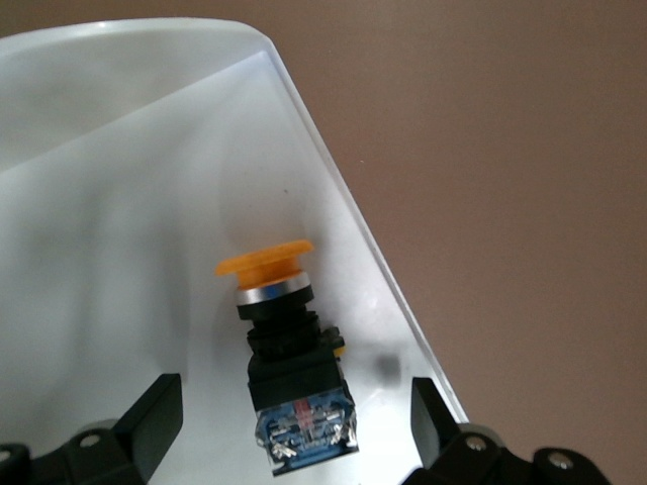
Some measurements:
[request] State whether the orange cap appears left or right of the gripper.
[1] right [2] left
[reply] 2
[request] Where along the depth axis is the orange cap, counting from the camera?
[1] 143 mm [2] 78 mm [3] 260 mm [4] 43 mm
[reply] 1
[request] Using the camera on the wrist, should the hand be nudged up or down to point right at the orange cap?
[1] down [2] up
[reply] 2
